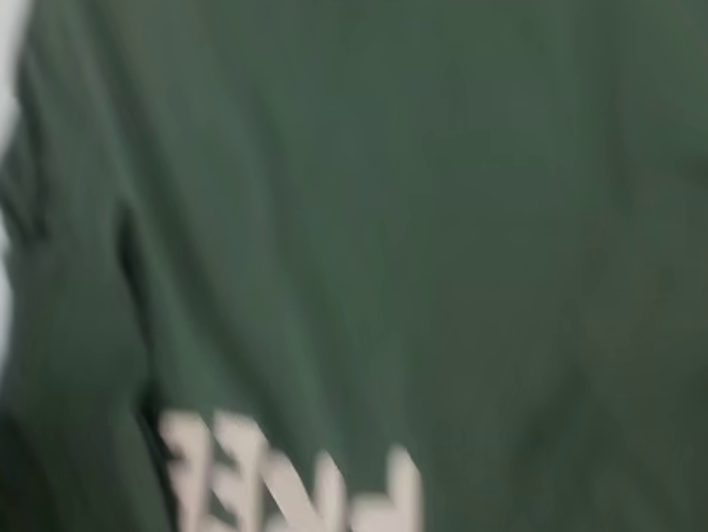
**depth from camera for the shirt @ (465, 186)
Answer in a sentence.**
The camera's distance to the shirt @ (465, 186) comes out to 13.2 inches.

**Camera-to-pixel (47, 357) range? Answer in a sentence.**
The camera sees pixel (47, 357) at a depth of 19.9 inches.

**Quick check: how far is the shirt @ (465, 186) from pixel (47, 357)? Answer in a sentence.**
The distance separating the shirt @ (465, 186) and pixel (47, 357) is roughly 10.2 inches.

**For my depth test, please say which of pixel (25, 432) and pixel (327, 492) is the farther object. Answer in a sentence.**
Of pixel (25, 432) and pixel (327, 492), the more distant from the viewpoint is pixel (25, 432).

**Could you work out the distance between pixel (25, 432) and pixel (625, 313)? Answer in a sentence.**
The segment joining pixel (25, 432) and pixel (625, 313) has a length of 13.0 inches.

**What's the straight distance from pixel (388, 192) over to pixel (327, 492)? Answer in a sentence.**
Pixel (388, 192) and pixel (327, 492) sit about 4.1 inches from each other.

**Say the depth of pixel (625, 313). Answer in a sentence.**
In camera coordinates, pixel (625, 313) has a depth of 11.2 inches.

